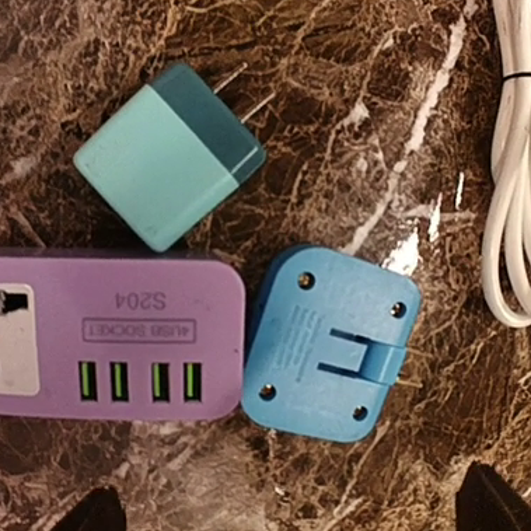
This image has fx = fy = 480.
Suppose the purple power strip gets nudged to the right in the picture; would it end up more centred? yes
In the camera's view, which way would the teal charger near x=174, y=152 need to slide to line up with the purple power strip: right or left? left
If a waterline drawn on the image rose steadily from its bottom edge, which of the purple power strip or the teal charger would it reach last? the teal charger
